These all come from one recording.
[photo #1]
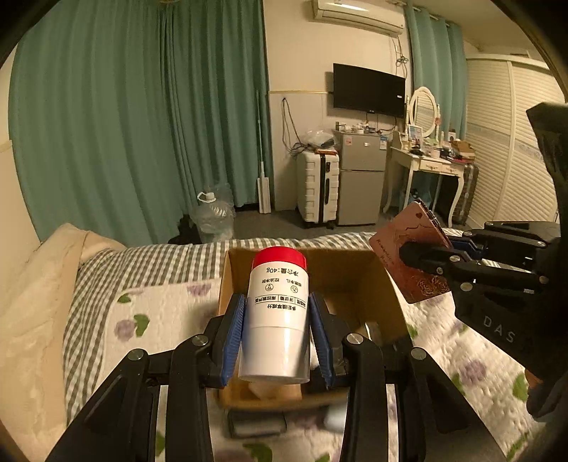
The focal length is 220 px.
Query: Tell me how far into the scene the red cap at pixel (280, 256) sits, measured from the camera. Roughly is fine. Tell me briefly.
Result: Somewhere near 0.13 m.
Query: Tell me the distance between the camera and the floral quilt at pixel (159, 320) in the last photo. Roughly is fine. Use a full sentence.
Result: The floral quilt at pixel (159, 320) in the last photo sits about 0.31 m away.
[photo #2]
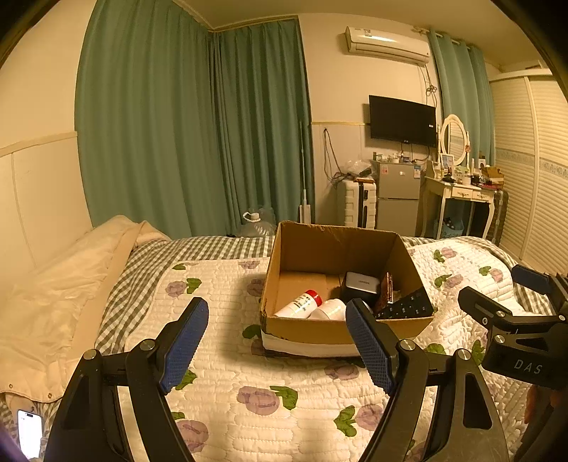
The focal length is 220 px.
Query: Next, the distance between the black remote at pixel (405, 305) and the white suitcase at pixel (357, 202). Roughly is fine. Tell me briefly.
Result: Estimated: 1.53 m.
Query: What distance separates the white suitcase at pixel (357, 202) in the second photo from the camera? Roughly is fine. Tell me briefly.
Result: Approximately 1.64 m.
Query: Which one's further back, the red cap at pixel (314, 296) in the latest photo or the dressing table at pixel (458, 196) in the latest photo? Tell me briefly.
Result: The dressing table is further away.
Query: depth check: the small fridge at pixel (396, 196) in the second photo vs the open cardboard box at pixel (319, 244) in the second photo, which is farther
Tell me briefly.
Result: The small fridge is the more distant one.
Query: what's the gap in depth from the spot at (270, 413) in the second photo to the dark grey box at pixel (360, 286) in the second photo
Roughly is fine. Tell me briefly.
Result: About 0.15 m further away.
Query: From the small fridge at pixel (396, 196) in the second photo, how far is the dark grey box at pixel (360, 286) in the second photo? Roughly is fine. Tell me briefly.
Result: About 1.57 m.
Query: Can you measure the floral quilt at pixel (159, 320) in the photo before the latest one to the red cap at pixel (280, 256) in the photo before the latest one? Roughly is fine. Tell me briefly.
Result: 0.29 m or so.
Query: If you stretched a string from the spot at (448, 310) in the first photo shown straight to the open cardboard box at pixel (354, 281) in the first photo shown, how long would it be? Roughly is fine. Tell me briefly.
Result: It comes to 0.18 m.
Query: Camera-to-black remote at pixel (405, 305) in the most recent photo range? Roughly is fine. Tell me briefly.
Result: 0.24 m or so.
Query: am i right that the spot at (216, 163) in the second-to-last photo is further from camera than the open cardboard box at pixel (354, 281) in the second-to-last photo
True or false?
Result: True
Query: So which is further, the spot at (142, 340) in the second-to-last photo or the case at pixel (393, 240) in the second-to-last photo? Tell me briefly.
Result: Farther: the spot at (142, 340) in the second-to-last photo
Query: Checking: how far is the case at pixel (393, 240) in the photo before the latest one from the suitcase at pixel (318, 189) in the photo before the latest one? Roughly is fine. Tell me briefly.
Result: Roughly 1.57 m in a straight line.
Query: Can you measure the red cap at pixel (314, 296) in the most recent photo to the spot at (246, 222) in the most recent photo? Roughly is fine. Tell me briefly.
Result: 1.37 m or so.
